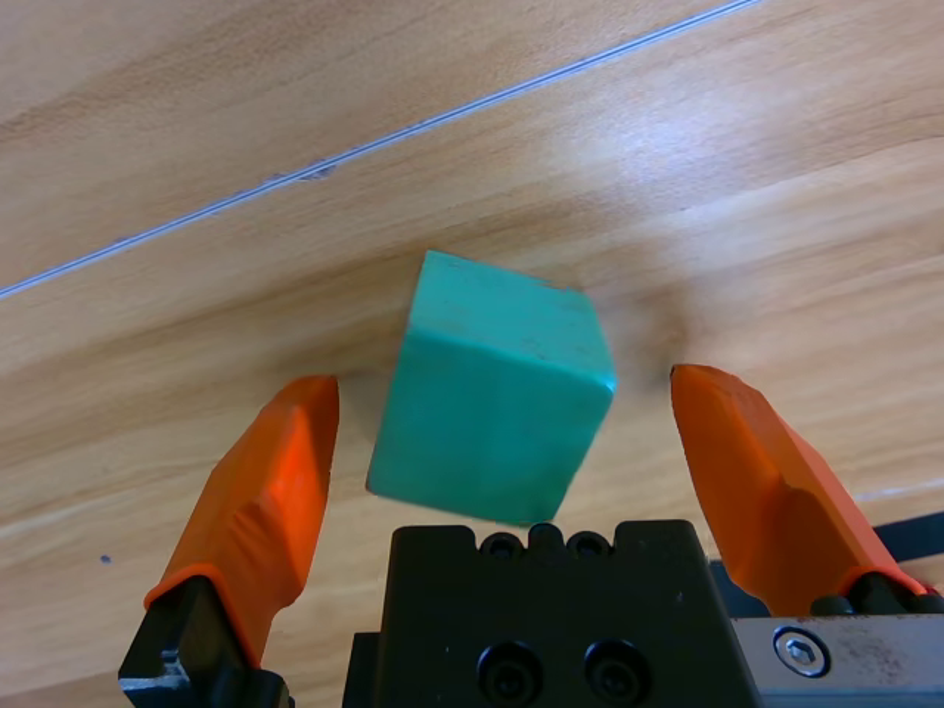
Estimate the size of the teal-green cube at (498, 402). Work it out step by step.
True size ≈ 5.4 cm
Edge pixels: (470, 514), (531, 278)
Apparent size = √((531 - 470)² + (514 - 278)²) = 244 px
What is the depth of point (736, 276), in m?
0.14
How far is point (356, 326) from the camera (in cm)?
14.5
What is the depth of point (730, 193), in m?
0.13
